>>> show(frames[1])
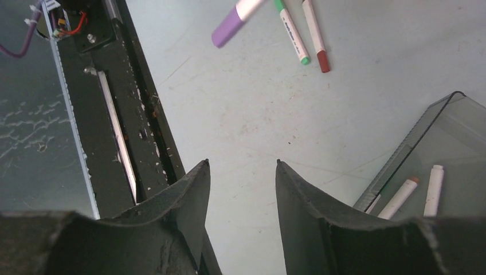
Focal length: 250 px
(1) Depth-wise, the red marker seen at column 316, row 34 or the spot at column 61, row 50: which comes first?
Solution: The red marker seen at column 316, row 34.
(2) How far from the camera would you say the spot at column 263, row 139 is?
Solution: 14.1 inches.
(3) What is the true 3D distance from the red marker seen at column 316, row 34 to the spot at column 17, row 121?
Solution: 20.3 inches.
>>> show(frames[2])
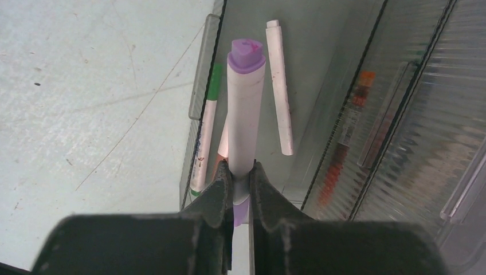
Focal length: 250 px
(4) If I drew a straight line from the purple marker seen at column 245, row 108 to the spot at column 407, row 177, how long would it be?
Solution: 4.0 inches.
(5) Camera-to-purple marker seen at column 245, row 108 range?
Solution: 3.5 inches.
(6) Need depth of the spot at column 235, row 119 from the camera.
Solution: 3.7 inches.
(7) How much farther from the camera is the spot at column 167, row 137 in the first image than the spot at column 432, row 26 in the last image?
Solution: 9.8 inches.
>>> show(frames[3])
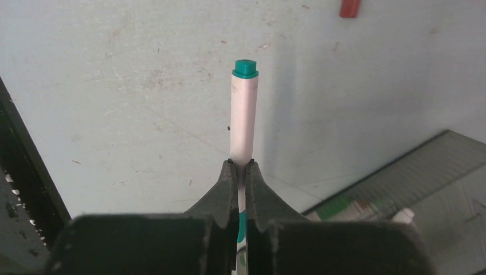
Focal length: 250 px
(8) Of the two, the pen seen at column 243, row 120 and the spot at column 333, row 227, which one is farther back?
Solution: The pen seen at column 243, row 120.
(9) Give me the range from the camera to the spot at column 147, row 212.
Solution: 9.1 inches.
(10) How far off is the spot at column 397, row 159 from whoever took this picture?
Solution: 9.2 inches.
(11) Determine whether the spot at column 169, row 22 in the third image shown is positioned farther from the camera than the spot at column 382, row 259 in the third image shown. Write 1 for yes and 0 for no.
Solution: 1
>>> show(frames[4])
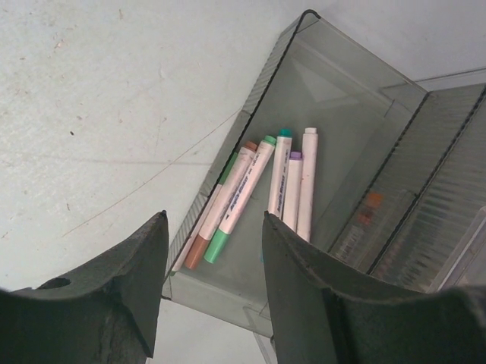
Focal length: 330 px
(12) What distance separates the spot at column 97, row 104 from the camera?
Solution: 10.3 inches.
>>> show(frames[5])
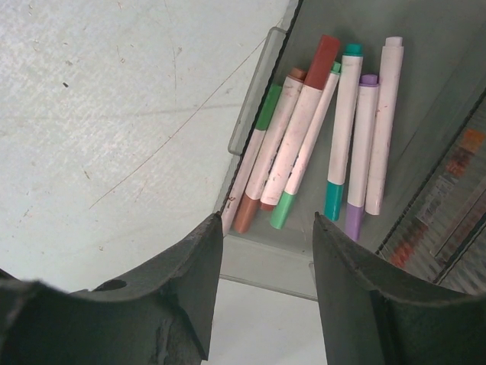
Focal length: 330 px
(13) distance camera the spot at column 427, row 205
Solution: 7.1 inches.
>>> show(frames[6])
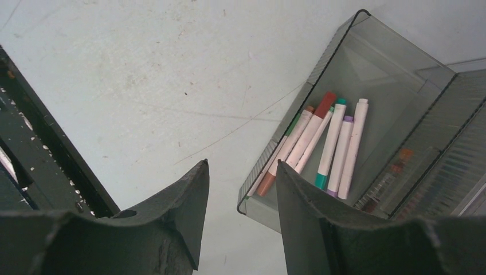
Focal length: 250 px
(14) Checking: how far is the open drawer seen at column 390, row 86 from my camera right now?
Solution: 11.7 inches.
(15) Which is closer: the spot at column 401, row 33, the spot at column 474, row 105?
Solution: The spot at column 474, row 105.
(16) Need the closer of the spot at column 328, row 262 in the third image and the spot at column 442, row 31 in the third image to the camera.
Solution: The spot at column 328, row 262 in the third image.
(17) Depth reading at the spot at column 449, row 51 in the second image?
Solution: 4.9 inches.
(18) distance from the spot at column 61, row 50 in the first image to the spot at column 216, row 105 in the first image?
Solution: 12.0 inches.
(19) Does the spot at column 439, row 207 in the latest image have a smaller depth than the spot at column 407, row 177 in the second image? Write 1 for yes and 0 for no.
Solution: 0
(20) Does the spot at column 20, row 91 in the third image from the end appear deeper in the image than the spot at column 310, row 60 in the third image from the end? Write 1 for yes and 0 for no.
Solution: 0
